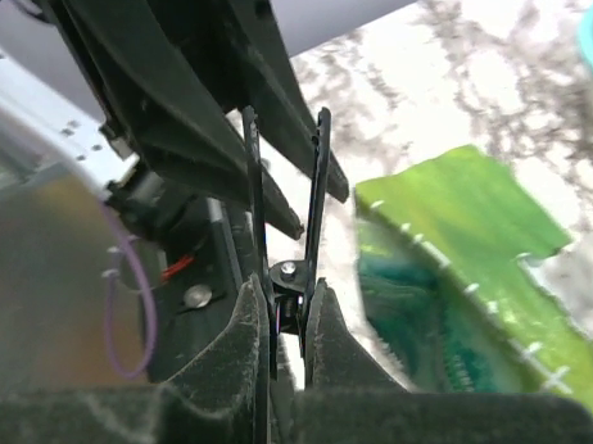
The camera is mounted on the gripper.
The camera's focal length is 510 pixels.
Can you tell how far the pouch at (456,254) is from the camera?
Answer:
roughly 32.1 cm
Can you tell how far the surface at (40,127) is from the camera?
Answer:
roughly 47.8 cm
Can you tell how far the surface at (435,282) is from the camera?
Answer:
roughly 37.0 cm
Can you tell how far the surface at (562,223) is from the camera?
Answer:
roughly 50.3 cm
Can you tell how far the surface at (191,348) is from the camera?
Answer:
roughly 56.4 cm
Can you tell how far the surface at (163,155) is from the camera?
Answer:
roughly 22.9 cm
